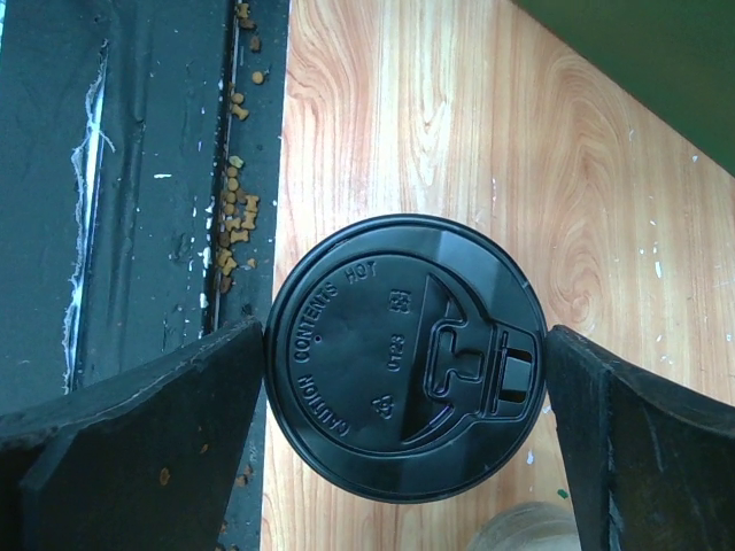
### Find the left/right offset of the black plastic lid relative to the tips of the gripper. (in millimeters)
1 millimetre to the right

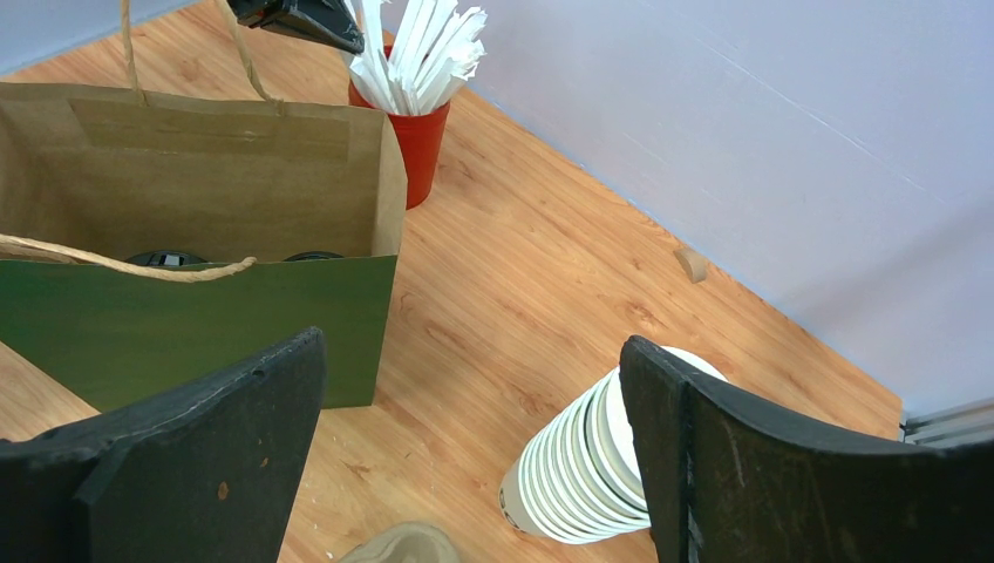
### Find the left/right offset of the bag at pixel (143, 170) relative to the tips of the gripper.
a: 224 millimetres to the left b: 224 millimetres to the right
a

